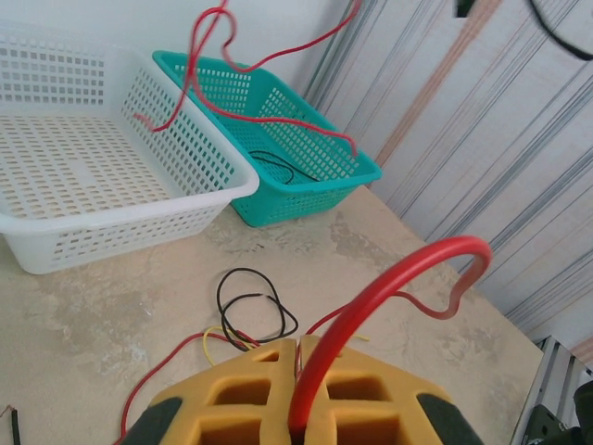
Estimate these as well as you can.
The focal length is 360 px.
Q: Can you tell how far the point at (74,413) is from the camera? (in cm) Leave out the unit.
A: 27.0
Q: Can you tell how far the point at (314,272) is from the camera? (in cm) Leave out the unit.
A: 50.9
Q: Can you tell how far the point at (56,410) is from the camera? (in cm) Leave out the unit.
A: 26.6
Q: Can you tell how far the point at (173,237) is from the camera? (in cm) Leave out the unit.
A: 42.2
